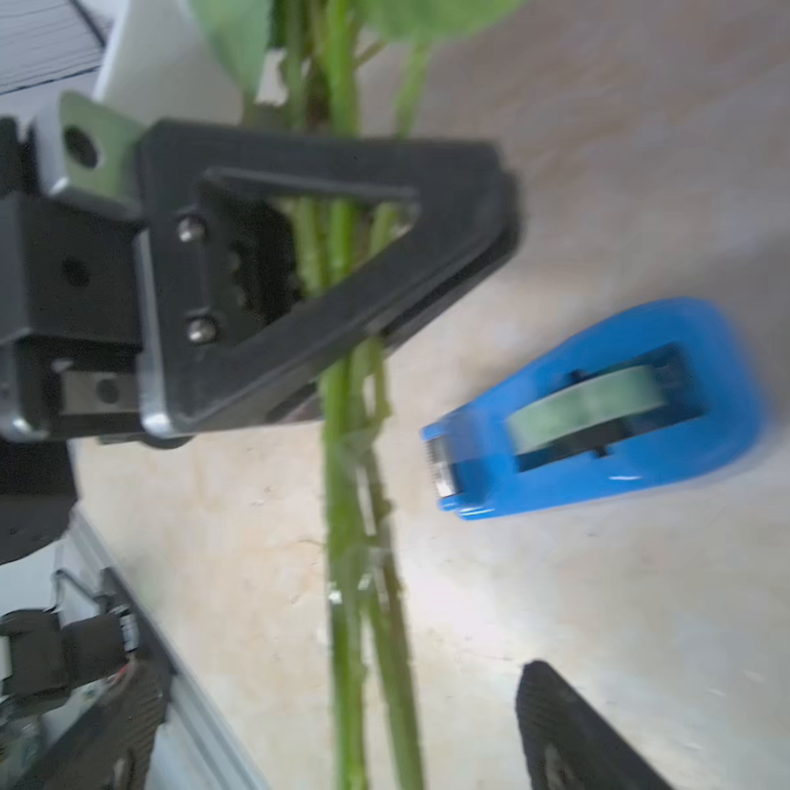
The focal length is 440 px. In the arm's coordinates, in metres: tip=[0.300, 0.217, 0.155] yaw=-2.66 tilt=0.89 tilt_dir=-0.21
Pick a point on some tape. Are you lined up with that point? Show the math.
Tape: at (603, 409)
Where the gripper would land if lowered straight down: (379, 643)
Gap right in the picture ~ 0.028 m
Gap up in the picture ~ 0.054 m
Picture right, in the arm's axes = (cos(yaw), sin(yaw)) = (cos(-2.66), sin(-2.66)) = (-0.886, -0.463)
Picture up, in the arm's axes = (-sin(yaw), cos(yaw)) = (0.463, -0.886)
Move = gap right * picture right + gap up * picture up = 0.028 * (-0.886, -0.463) + 0.054 * (0.463, -0.886) = (0.000, -0.061) m
Goal = tip + move = (0.300, 0.217) + (0.000, -0.061) = (0.300, 0.156) m
Distance to move = sqrt(0.000**2 + (-0.061)**2) = 0.061 m
Lined up (within 0.02 m)? 0.061 >= 0.02, so no
